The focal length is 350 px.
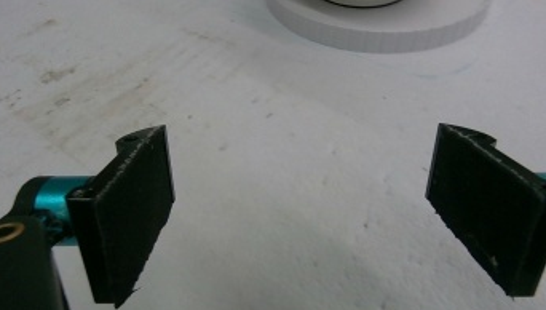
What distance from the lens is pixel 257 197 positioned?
0.16 meters

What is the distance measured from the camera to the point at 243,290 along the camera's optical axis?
130 mm

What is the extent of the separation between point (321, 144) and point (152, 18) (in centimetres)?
17.8

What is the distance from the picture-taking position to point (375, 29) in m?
0.22

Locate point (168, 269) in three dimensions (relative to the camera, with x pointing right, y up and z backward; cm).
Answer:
(-4.2, -4.5, -13.6)

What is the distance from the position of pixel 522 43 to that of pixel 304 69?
0.475ft

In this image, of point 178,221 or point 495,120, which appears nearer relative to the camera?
point 178,221

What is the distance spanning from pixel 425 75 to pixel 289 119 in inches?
3.48

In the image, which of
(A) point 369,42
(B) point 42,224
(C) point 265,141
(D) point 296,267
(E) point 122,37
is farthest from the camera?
(E) point 122,37

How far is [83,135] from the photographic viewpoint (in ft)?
0.62

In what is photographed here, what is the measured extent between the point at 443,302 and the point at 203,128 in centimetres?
13.5

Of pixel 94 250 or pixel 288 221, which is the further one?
pixel 288 221

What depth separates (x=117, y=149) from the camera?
93mm

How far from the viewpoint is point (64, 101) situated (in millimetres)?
207

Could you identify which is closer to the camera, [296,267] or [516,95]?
[296,267]

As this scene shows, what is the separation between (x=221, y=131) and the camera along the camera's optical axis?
184 mm

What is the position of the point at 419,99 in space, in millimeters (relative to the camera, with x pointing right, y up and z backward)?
(82, 31, -195)

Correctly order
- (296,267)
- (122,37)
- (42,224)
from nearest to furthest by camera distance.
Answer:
(42,224) < (296,267) < (122,37)

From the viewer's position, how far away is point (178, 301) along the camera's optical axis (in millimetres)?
128

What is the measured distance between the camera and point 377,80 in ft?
0.68

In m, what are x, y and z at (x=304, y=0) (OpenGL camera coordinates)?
(0.022, 0.107, -0.244)

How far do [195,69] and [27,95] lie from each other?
10.4cm
